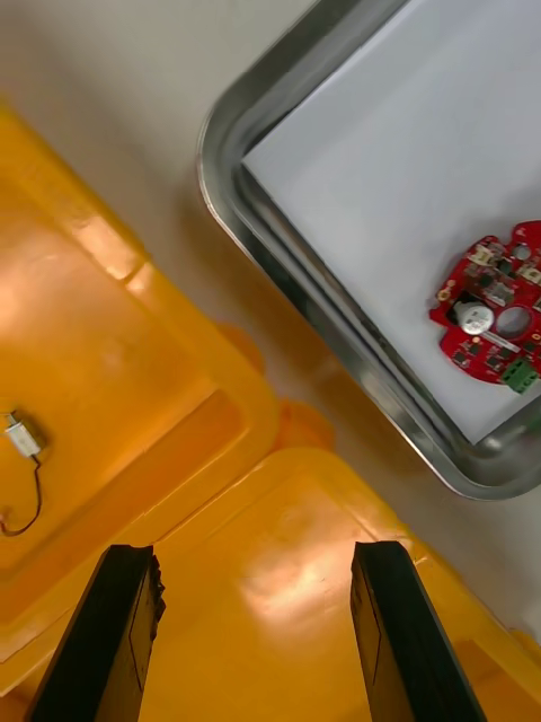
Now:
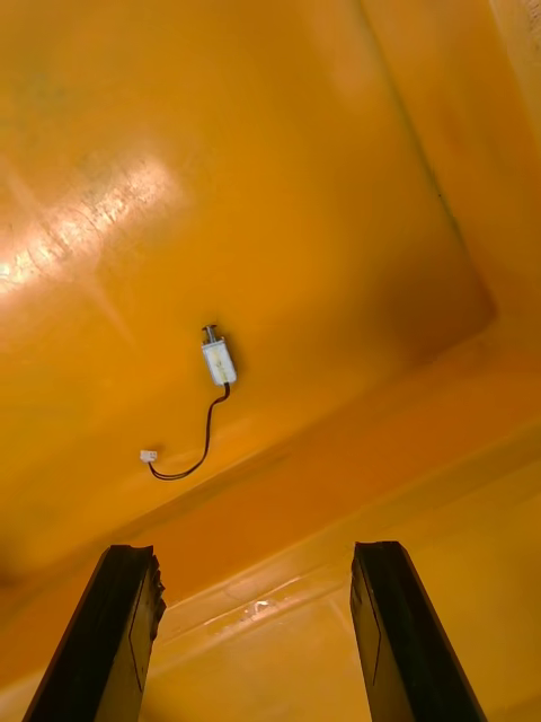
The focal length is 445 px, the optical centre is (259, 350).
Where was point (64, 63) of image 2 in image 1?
out of view
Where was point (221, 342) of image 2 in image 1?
[20, 424]
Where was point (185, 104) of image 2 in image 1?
out of view
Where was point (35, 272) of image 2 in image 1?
out of view
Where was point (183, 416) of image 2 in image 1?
[15, 483]
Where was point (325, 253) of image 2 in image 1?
[83, 343]
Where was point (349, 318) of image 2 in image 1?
[119, 388]
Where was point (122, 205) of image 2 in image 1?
out of view
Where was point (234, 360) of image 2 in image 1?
[40, 434]
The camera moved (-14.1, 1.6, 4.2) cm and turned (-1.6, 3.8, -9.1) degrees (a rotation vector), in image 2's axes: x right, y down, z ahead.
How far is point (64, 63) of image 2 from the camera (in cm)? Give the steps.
Match in image 1: out of view, so can't triangulate
Estimated depth: about 16.9 cm
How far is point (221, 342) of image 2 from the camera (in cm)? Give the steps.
Match in image 1: (20, 424)
Lens distortion: small
Corrected for the turn = (20, 424) rotated by (1.6, -3.8, 9.1) degrees = (-27, 372)
Shift in x = -27 - 221 = -248 px
Pixels from centre = -27 - 259 = -286 px
Depth = (focal length * move right - pixels from centre * move ahead) / shift = (445 * (-14.1) - (-286) * 4.2) / (-248) = (-6274.5 - (-1201.2)) / (-248) = -5073.3 / (-248) = 20.5 cm
